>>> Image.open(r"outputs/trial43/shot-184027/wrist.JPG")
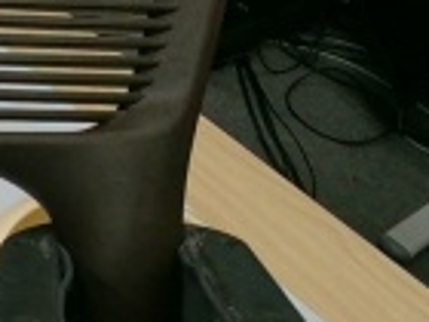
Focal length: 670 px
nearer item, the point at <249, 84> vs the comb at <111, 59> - the comb at <111, 59>
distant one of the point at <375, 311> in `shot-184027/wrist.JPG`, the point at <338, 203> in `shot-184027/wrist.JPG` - the point at <338, 203> in `shot-184027/wrist.JPG`
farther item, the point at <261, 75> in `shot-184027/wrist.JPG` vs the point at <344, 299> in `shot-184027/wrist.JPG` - the point at <261, 75> in `shot-184027/wrist.JPG`
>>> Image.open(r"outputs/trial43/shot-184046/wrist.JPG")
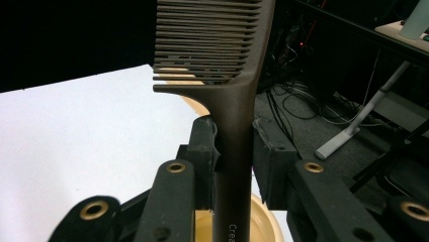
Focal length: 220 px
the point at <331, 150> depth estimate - 129.5 centimetres
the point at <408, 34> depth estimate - 80.9 centimetres
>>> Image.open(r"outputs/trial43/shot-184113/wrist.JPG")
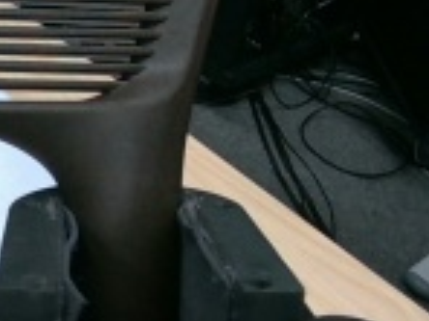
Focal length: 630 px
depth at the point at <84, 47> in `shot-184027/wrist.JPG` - 8.0 centimetres
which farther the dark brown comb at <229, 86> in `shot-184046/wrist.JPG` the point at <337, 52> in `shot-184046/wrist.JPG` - the point at <337, 52> in `shot-184046/wrist.JPG`
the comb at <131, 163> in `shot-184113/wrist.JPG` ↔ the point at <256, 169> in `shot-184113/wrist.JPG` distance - 139.7 centimetres
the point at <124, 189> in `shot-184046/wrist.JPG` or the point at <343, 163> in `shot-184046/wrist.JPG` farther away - the point at <343, 163> in `shot-184046/wrist.JPG`
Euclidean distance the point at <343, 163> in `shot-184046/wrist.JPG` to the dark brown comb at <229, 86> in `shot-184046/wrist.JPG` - 143.5 centimetres
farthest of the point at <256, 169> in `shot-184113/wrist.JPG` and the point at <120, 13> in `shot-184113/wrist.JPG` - the point at <256, 169> in `shot-184113/wrist.JPG`
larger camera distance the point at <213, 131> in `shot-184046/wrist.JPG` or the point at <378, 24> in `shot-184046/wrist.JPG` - the point at <378, 24> in `shot-184046/wrist.JPG`
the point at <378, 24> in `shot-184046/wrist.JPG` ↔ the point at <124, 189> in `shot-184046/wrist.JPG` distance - 144.8 centimetres
